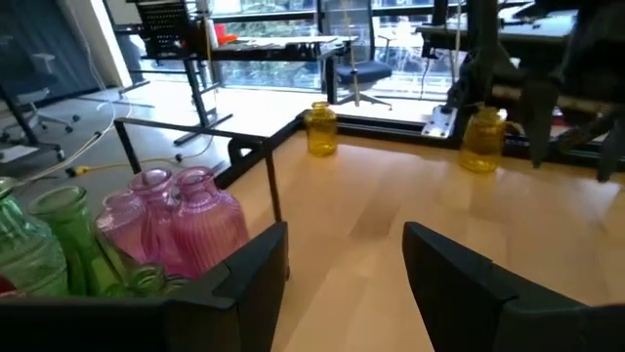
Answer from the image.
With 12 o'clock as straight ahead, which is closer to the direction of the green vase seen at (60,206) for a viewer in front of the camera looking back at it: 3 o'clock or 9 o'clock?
3 o'clock
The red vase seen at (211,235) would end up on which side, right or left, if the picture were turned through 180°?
right
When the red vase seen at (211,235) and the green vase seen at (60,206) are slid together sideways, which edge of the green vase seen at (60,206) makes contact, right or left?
right
